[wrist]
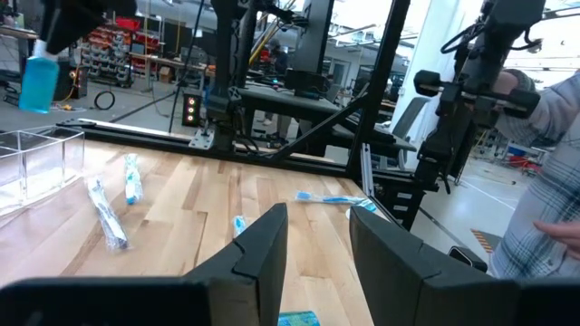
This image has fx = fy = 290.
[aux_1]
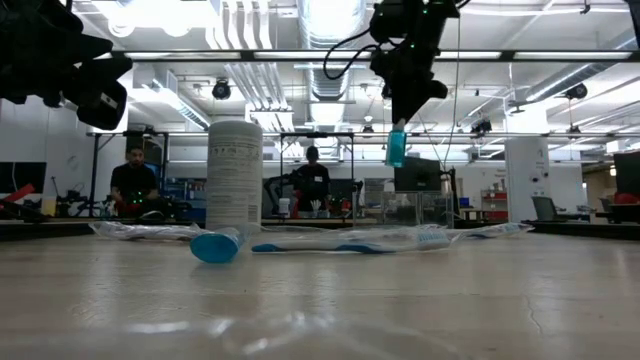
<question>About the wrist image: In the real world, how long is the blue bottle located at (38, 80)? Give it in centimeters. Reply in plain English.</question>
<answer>Measured along its longest side, the blue bottle located at (38, 80) is about 8.1 cm.</answer>
